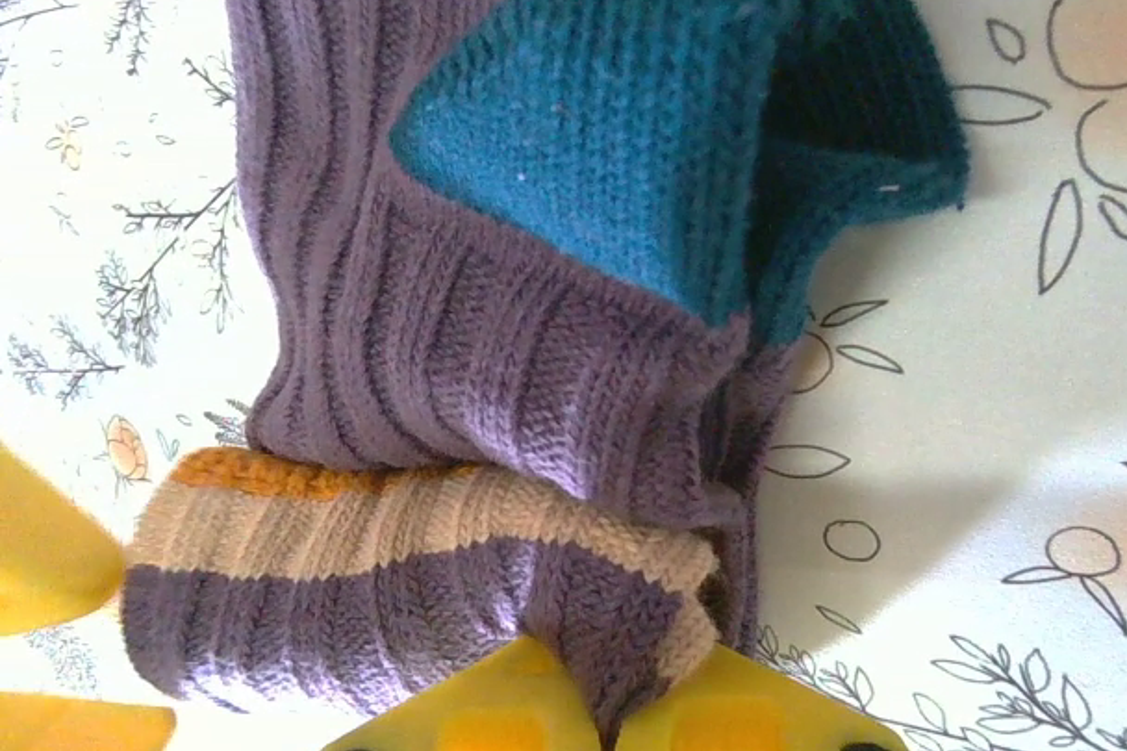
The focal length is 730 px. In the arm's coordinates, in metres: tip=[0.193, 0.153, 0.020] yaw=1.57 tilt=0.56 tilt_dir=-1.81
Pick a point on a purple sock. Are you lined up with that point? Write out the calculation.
Purple sock: pixel (371, 332)
Where the gripper would land: (655, 608)
Offset right in the picture ≈ -0.025 m
Offset up in the picture ≈ 0.043 m
Picture right, in the arm's axes = (cos(yaw), sin(yaw)) = (cos(1.57), sin(1.57)) = (0.001, 1.000)
Picture up, in the arm's axes = (-sin(yaw), cos(yaw)) = (-1.000, 0.001)
Move = offset right × picture right + offset up × picture up = -0.025 × (0.001, 1.000) + 0.043 × (-1.000, 0.001) = (-0.043, -0.025) m
New position = tip + move = (0.193, 0.153) + (-0.043, -0.025) = (0.150, 0.128) m
Length of the move = √((-0.043)² + (-0.025)²) = 0.050 m
Lined up (within 0.02 m)? 0.050 ≥ 0.02, so no
